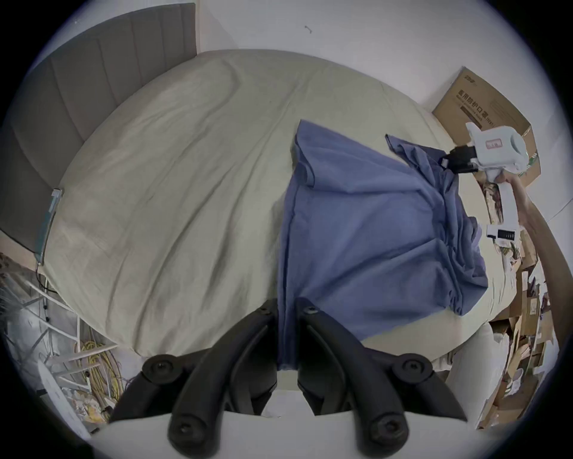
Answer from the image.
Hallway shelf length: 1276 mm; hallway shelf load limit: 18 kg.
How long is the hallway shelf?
The hallway shelf is 1276 mm long.
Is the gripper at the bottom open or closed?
Closed, or nearly closed.
depth check: the surface at (184, 261) beyond the surface at (337, 340)?
Yes
Could you check which is nearer to the camera, the surface at (166, 224) or the surface at (207, 161)?
The surface at (166, 224)
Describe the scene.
A wide-angle view looks down on a bed with a pale beige sheet and a grey padded headboard. A blue-grey cloth lies on the bed, with black gripper fingers at the bottom and a person's arm with a white and black device on the right. Cardboard boxes and clutter surround the bed.
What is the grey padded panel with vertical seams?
It is the headboard of the bed.
how far away is the surface at (166, 224) from the surface at (207, 161)
(Unit: centimeters)
9.2cm
Depth check: which is nearer the camera, the shirt seen at (365, 222) or the surface at (156, 256)?
The surface at (156, 256)
